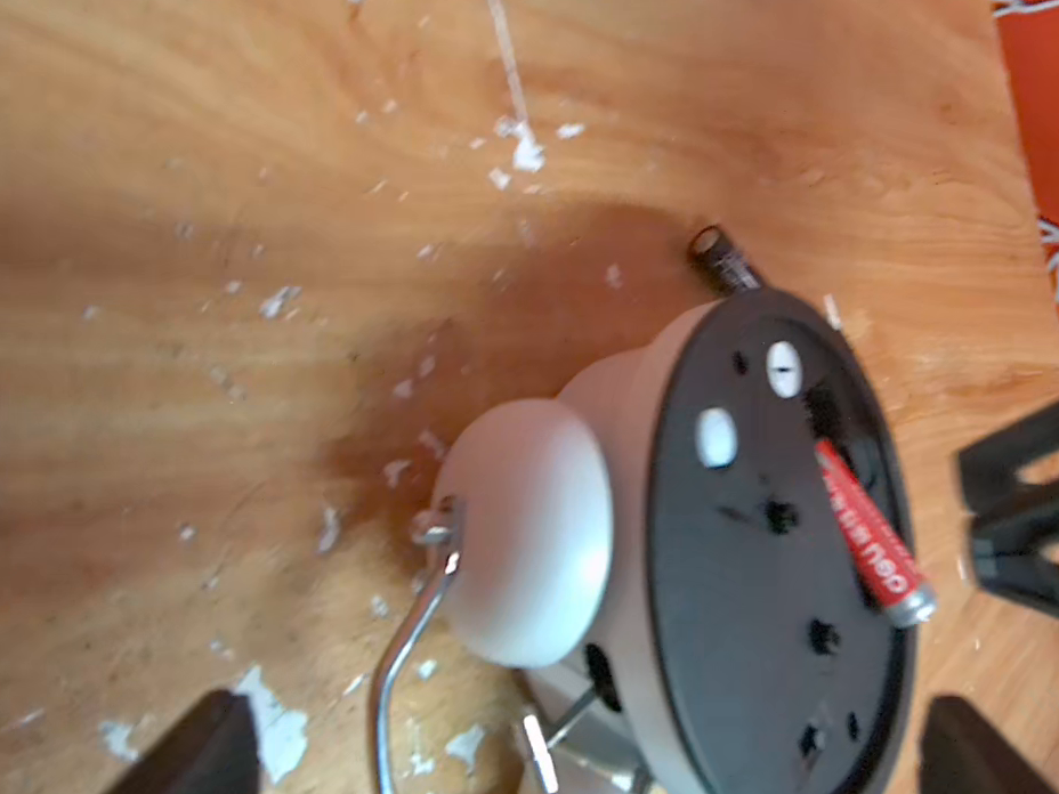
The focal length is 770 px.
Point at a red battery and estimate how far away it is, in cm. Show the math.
Position in the image: (887, 567)
Opposite edges: (819, 466), (922, 621)
Size in pixels = sqrt((922 - 819)^2 + (621 - 466)^2) = 186 px
True size ≈ 4.9 cm
Depth = focal length * true size / size in pixels = 770 * 4.9 / 186 = 20.3 cm
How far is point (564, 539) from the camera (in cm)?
13.9
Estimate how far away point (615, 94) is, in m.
0.249
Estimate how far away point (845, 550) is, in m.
0.195
